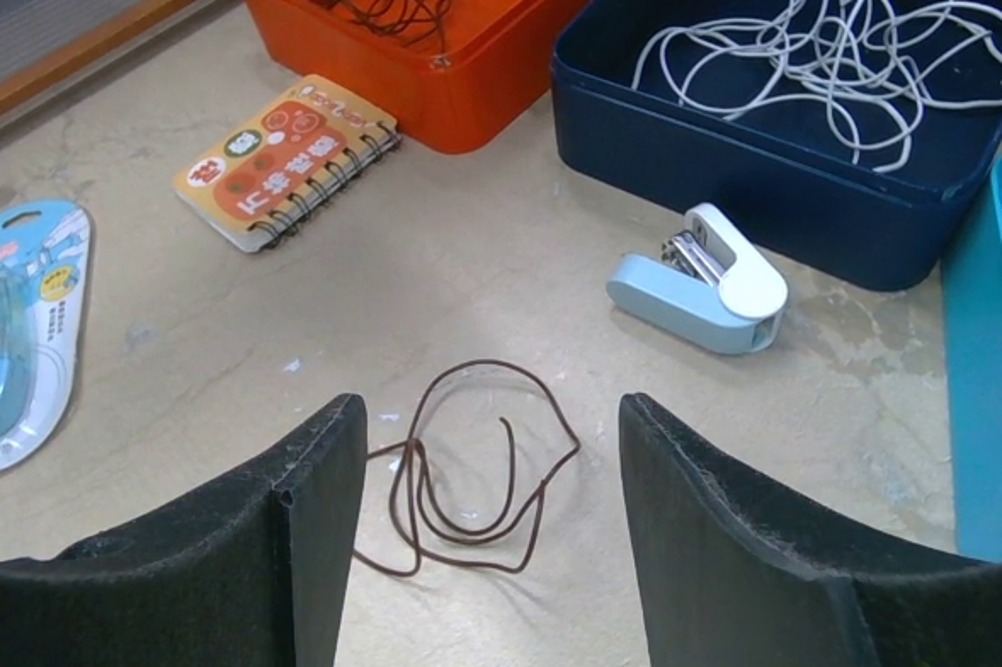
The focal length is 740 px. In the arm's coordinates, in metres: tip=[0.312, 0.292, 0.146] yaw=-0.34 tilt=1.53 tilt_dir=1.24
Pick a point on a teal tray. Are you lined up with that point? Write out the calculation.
Teal tray: at (989, 303)
Spot straight below the gripper: (553, 601)
Gap right in the picture ≈ 0.160 m
Gap up in the picture ≈ 0.083 m
Picture right, in the arm's axes = (cos(yaw), sin(yaw)) = (cos(-0.34), sin(-0.34)) = (0.943, -0.333)
Picture up, in the arm's axes = (-sin(yaw), cos(yaw)) = (0.333, 0.943)
Move = gap right × picture right + gap up × picture up = 0.160 × (0.943, -0.333) + 0.083 × (0.333, 0.943) = (0.179, 0.025) m
New position = tip + move = (0.312, 0.292) + (0.179, 0.025) = (0.491, 0.317) m
Length of the move = √(0.179² + 0.025²) = 0.181 m
Lined up (within 0.02 m)? 0.181 ≥ 0.02, so no
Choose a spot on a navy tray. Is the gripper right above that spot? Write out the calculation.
Navy tray: at (785, 193)
Spot straight below the gripper: (553, 601)
Gap right in the picture ≈ 0.104 m
Gap up in the picture ≈ 0.144 m
Picture right, in the arm's axes = (cos(yaw), sin(yaw)) = (cos(-0.34), sin(-0.34)) = (0.943, -0.333)
Picture up, in the arm's axes = (-sin(yaw), cos(yaw)) = (0.333, 0.943)
Move = gap right × picture right + gap up × picture up = 0.104 × (0.943, -0.333) + 0.144 × (0.333, 0.943) = (0.146, 0.101) m
New position = tip + move = (0.312, 0.292) + (0.146, 0.101) = (0.458, 0.393) m
Length of the move = √(0.146² + 0.101²) = 0.178 m
Lined up (within 0.02 m)? 0.178 ≥ 0.02, so no
